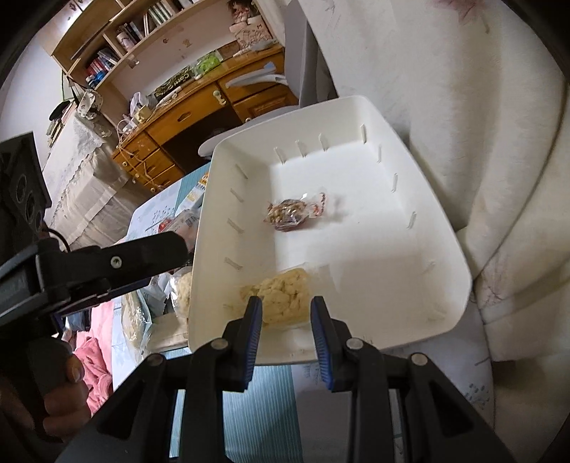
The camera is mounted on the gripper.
Checking the surface at 303,131 against the surface at 157,259, the farther from the camera turns out to be the surface at 303,131.
Seen from the camera, of the surface at 334,128 and the surface at 435,100 the further one is the surface at 334,128.
The surface at 288,293 lies at a distance from the surface at 303,131 of about 24.5 centimetres.
Depth-wise, of the surface at 288,293 and the surface at 188,300, the nearer is the surface at 288,293.
The camera depth at the surface at 405,322 is 19.1 centimetres.
The 3D distance between the surface at 405,322 and the surface at 334,128 comes to 29.1 centimetres.
